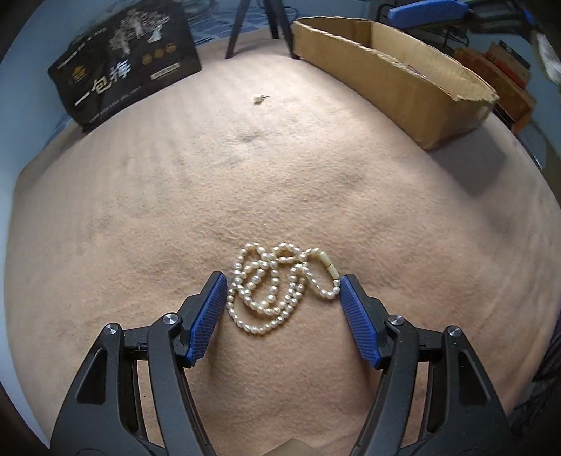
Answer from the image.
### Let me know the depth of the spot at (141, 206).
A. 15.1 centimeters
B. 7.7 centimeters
A

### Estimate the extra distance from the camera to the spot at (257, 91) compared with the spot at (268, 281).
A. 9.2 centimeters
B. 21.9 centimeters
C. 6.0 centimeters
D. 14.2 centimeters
A

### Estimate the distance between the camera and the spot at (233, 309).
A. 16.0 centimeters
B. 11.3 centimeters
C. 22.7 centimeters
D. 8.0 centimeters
B

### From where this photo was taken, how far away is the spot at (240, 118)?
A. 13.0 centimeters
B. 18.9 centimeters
B

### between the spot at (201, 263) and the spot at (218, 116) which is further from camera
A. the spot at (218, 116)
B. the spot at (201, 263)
A

